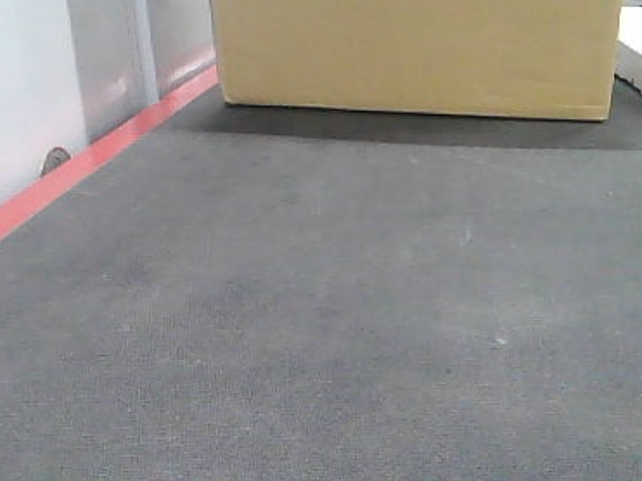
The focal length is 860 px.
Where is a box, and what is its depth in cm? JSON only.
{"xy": [480, 33], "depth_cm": 95.5}
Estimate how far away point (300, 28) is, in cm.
97.6
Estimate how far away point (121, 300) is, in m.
0.554
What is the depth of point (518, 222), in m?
0.696
